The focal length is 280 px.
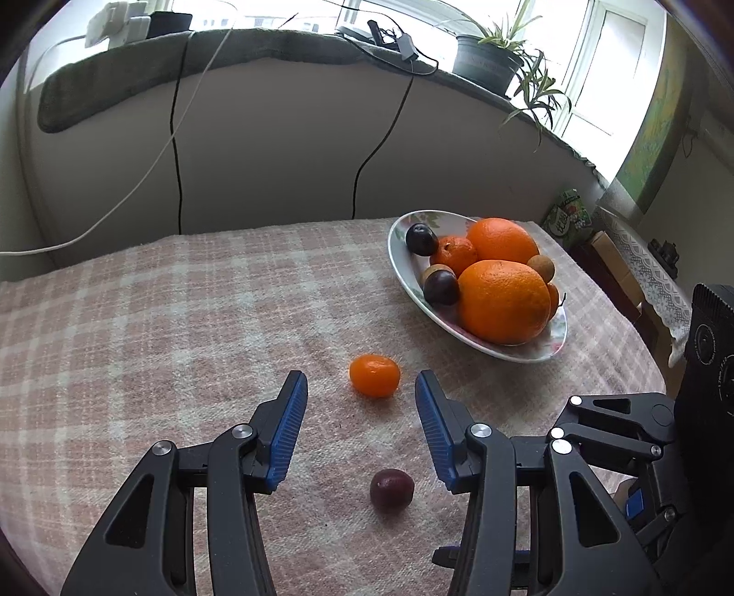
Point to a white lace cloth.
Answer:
(652, 275)

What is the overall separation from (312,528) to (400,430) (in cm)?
7.3

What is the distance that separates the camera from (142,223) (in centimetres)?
27.2

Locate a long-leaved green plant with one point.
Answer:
[498, 37]

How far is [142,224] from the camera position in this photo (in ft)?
0.90

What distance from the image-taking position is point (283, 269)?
0.21 m

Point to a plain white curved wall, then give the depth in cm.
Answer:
[275, 151], 30.2 cm

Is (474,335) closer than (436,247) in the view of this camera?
Yes

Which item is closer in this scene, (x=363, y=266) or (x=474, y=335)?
(x=474, y=335)

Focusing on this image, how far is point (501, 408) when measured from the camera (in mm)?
170

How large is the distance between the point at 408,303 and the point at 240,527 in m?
0.19

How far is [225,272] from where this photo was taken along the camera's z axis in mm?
195

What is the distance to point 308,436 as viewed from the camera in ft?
0.44

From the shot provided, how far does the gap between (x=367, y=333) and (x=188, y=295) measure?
12.8 cm

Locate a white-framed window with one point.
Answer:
(597, 69)

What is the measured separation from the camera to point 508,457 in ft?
0.20

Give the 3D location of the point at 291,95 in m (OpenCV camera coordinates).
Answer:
(-0.083, -0.247, 0.256)

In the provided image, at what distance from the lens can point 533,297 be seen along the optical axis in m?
0.15

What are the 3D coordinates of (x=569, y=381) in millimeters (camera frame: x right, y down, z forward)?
(189, 70, 200)

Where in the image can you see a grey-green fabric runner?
(138, 74)

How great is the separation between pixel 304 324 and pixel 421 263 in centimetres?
11.5

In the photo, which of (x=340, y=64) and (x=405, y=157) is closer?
(x=340, y=64)
